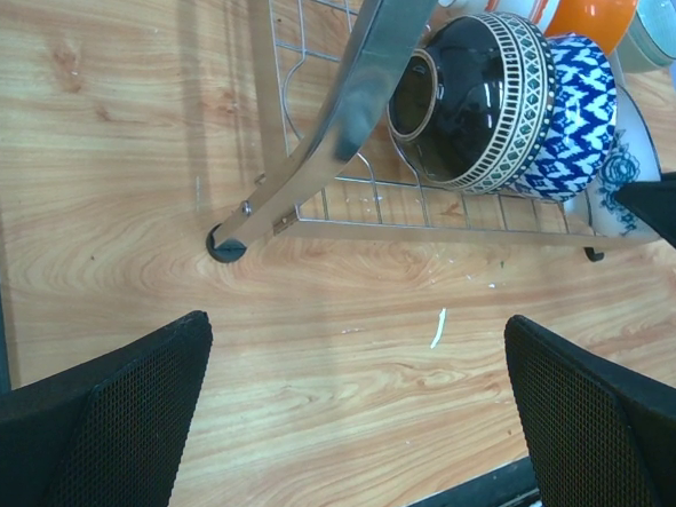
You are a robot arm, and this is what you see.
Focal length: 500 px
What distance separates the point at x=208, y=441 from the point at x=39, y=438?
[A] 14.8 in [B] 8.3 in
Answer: B
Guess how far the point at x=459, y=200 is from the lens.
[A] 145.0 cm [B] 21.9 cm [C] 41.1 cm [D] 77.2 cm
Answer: C
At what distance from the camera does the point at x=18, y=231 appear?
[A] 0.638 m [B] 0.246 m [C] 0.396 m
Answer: B
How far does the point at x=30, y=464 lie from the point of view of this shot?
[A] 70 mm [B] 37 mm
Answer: A
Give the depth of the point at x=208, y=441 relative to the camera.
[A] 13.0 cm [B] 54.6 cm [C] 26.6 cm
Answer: C
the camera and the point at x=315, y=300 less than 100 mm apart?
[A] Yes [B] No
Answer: B
